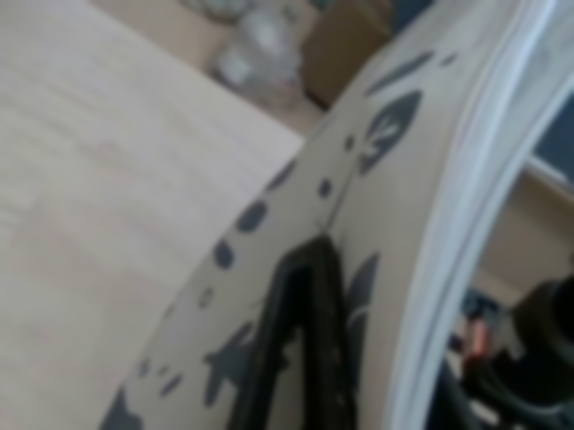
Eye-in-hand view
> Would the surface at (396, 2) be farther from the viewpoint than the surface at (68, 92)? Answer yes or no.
Yes.
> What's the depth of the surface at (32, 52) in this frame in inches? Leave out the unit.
13.7
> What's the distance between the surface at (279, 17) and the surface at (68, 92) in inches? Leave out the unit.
52.0
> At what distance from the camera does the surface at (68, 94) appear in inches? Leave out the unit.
13.5
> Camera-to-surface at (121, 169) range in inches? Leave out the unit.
13.1
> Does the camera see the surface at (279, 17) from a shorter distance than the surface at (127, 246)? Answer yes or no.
No.
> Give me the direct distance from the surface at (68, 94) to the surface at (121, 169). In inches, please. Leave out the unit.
1.7
